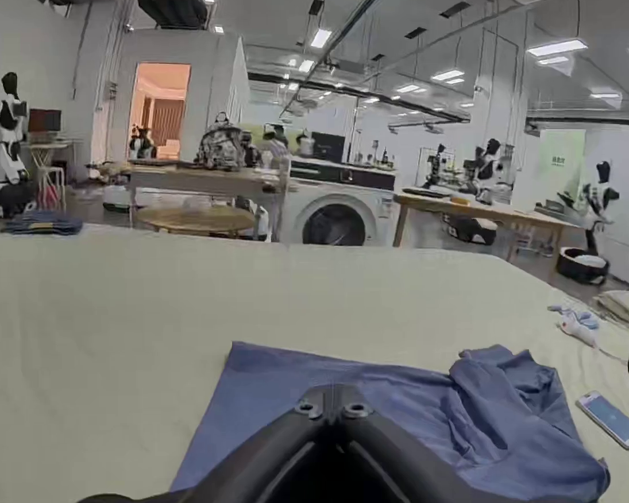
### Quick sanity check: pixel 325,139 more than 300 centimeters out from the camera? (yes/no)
yes

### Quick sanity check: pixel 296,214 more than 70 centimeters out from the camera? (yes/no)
yes

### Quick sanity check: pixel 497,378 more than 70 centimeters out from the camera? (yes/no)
no

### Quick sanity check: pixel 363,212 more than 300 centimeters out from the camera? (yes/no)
no

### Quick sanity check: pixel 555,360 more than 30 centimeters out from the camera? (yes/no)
yes

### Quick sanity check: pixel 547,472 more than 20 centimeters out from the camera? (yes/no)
yes

